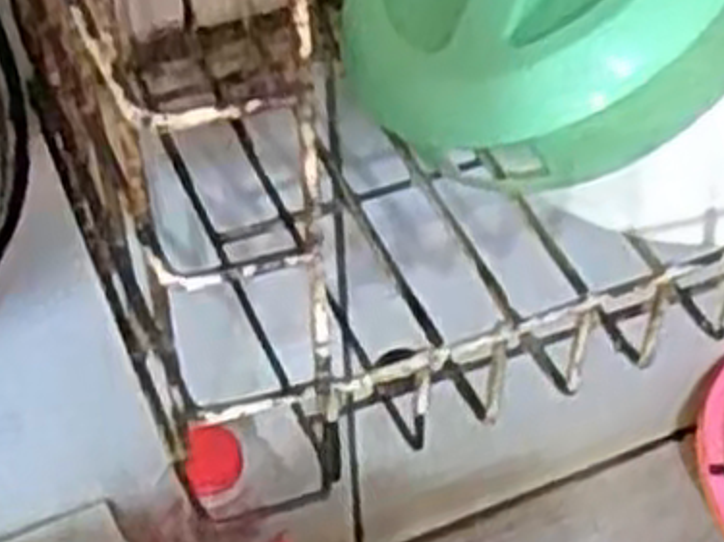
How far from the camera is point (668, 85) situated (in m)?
0.428

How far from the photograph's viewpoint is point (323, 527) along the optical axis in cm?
80.3

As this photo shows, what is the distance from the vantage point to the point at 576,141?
442 mm

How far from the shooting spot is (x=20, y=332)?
0.601 metres

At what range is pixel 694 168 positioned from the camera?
452 millimetres

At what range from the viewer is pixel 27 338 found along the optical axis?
0.605m

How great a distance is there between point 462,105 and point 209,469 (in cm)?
25.6

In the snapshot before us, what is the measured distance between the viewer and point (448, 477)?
82.4cm

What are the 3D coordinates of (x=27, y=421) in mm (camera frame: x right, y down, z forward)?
(-151, 68, 641)

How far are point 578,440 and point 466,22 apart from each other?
1.416 ft

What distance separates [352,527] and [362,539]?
0.013 metres

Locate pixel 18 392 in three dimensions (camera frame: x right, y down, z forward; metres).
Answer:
(-0.152, 0.054, 0.626)

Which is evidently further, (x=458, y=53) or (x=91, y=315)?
(x=91, y=315)

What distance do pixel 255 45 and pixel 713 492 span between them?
398mm

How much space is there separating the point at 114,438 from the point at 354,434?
148 millimetres

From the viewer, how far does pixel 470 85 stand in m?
0.442

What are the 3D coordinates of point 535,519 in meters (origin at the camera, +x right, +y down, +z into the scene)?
(0.106, 0.152, 0.860)

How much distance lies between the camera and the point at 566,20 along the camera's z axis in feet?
1.431

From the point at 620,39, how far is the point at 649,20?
0.010 m
